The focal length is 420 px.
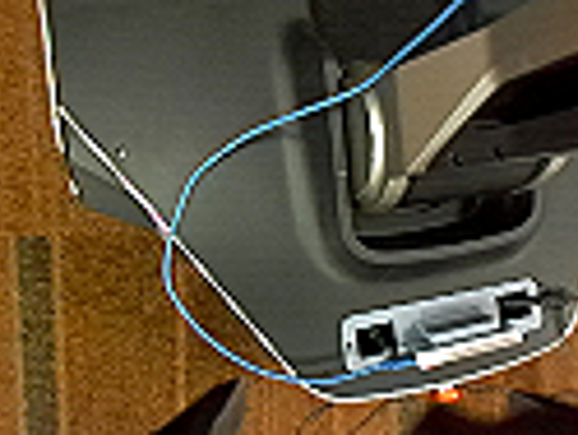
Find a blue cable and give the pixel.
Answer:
[173, 233]

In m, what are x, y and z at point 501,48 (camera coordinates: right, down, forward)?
(0.114, -0.090, 0.220)

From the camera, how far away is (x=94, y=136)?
357 millimetres

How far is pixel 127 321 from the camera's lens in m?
0.660

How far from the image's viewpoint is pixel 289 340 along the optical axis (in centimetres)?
37.8

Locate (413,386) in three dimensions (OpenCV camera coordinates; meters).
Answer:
(0.120, 0.162, 0.398)

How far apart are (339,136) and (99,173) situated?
0.208m

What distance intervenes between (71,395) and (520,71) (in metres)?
0.723

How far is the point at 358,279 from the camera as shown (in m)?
0.389

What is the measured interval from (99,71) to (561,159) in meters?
0.400

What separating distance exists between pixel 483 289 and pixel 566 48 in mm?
285

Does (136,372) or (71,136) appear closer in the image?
(71,136)

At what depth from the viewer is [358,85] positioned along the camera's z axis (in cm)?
31.9

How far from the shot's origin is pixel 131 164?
366 mm

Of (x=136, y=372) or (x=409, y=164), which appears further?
(x=136, y=372)

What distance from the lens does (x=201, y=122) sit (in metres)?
0.382

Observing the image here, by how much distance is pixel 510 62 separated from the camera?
21.7cm
